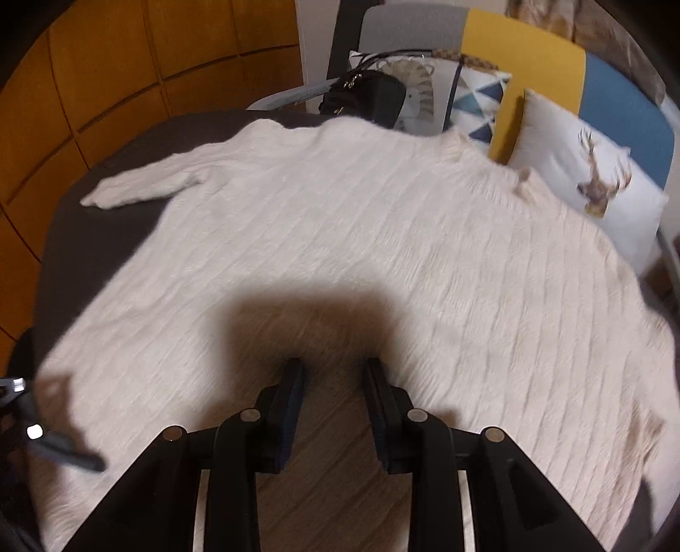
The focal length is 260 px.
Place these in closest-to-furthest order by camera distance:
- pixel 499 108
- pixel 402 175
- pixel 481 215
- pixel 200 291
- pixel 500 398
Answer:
pixel 500 398 → pixel 200 291 → pixel 481 215 → pixel 402 175 → pixel 499 108

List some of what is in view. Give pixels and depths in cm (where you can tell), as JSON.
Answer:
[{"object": "dark table", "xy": [85, 238]}, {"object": "orange panelled wall", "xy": [128, 64]}, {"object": "black handbag", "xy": [366, 98], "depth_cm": 49.0}, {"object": "deer", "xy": [595, 170]}]

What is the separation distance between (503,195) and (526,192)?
0.033 metres

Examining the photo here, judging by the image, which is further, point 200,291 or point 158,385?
point 200,291

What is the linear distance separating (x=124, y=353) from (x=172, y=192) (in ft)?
0.544

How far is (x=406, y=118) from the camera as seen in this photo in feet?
1.830

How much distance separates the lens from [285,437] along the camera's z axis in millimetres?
74

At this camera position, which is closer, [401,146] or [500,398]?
[500,398]

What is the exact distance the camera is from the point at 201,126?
404mm

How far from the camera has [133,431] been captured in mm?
93

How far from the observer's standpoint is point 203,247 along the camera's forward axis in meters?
0.156

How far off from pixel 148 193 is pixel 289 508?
0.310 m

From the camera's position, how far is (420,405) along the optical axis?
102 mm

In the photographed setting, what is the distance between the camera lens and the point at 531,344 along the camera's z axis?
0.113 meters

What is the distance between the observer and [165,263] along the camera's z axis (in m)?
0.150

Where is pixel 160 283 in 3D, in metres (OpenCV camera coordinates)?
(-0.114, -0.008, 0.142)

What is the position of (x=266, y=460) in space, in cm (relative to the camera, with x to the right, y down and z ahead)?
(-2.1, 4.9, 6.5)

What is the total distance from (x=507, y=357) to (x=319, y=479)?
10.7 cm
